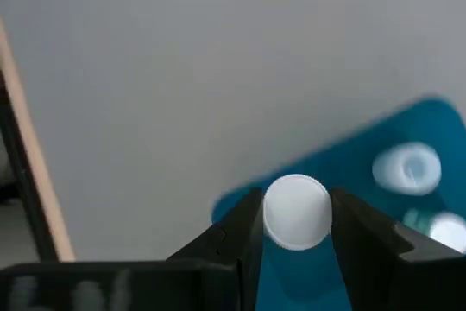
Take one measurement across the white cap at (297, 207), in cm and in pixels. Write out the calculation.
Physical size ≈ 2.6 cm
Edges: (297, 174), (297, 250)
Size in pixels = 250 - 174 = 76 px
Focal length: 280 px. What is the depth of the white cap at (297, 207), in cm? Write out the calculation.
Distance = focal length · physical size / size in pixels = 280 · 2.6 / 76 = 9.6 cm
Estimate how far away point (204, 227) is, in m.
0.27
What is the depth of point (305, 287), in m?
0.25
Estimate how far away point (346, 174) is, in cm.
25.2
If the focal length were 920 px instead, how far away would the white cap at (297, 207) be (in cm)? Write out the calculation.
Distance = focal length · physical size / size in pixels = 920 · 2.6 / 76 = 31.5 cm
